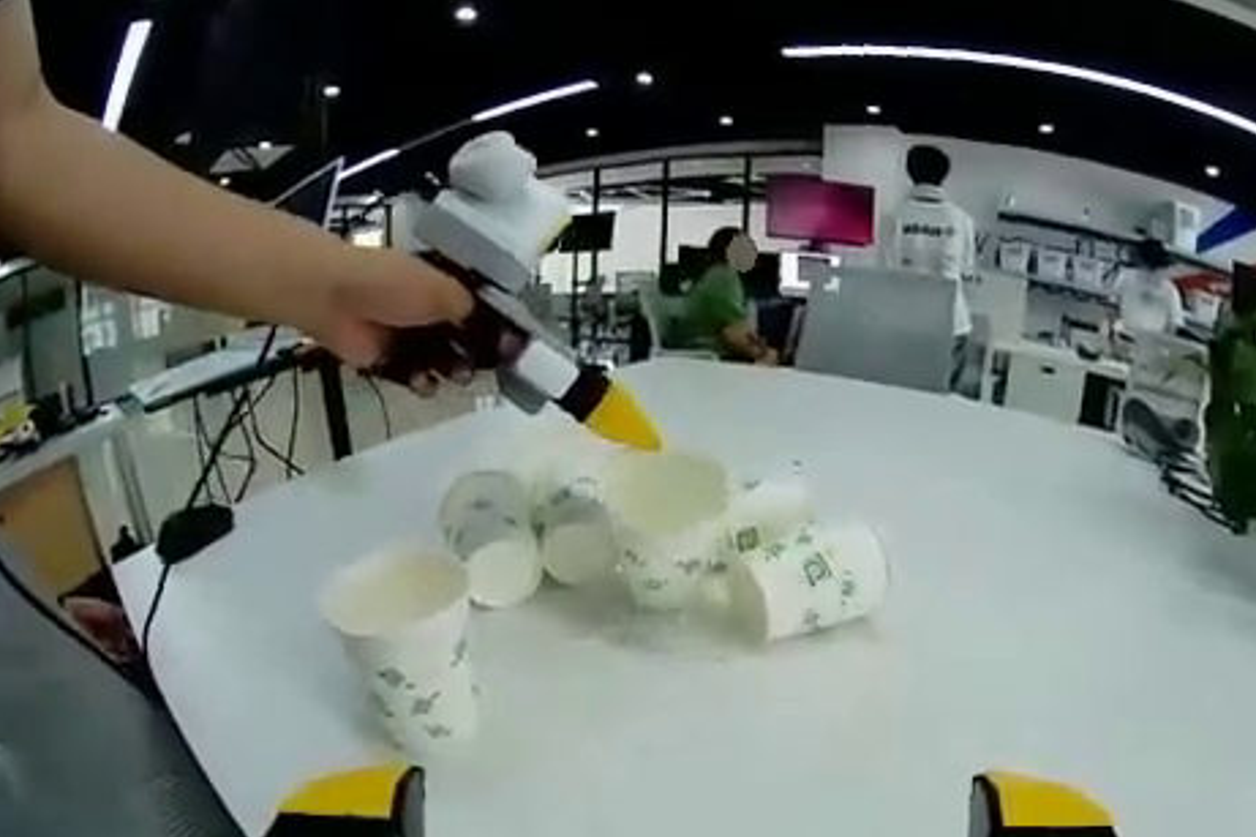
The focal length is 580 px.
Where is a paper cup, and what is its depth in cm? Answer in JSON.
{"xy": [813, 579], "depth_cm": 32.0}
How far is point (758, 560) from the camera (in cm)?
32.5
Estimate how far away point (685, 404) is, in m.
0.896
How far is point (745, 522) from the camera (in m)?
0.392
